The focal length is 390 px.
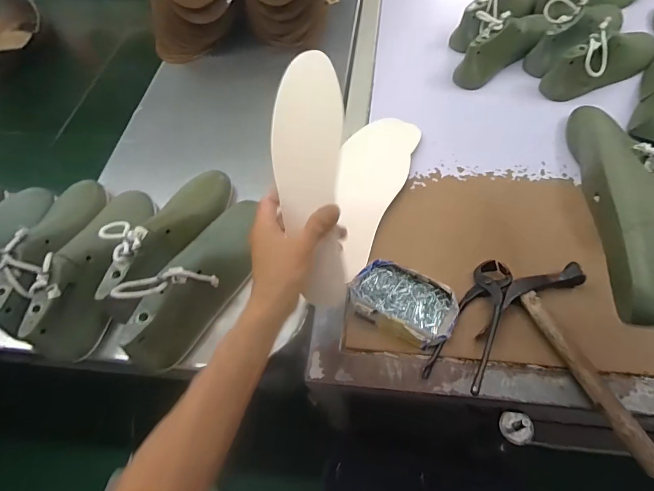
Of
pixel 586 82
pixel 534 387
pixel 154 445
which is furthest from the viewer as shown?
pixel 586 82

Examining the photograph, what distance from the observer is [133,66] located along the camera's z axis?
2.965ft

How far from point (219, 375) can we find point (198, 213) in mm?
269

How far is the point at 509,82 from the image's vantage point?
0.694 m

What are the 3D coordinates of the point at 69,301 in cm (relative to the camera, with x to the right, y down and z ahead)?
(-30.3, 6.6, 47.2)

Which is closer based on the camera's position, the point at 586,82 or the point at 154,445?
the point at 154,445

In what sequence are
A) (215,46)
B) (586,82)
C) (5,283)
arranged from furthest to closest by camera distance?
(215,46), (586,82), (5,283)

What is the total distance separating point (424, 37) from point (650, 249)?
647mm

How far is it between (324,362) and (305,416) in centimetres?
26.7

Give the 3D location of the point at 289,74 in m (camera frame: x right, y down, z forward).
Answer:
(-0.036, -0.169, 0.384)

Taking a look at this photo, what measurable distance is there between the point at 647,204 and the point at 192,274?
1.566ft

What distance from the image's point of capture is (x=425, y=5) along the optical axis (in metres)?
0.850

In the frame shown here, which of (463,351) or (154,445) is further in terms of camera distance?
(463,351)

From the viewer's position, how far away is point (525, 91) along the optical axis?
67.7cm

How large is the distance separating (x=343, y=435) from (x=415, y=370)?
29.4 cm

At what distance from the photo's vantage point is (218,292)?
0.494 metres

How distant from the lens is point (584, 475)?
668 mm

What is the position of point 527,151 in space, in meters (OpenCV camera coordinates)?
(0.324, -0.151, 0.606)

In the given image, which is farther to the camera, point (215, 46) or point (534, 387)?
point (215, 46)

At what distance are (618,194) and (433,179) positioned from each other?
0.895 ft

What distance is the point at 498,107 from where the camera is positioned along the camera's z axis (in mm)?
671

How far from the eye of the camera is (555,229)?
1.698ft

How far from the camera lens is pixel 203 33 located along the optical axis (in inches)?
31.49
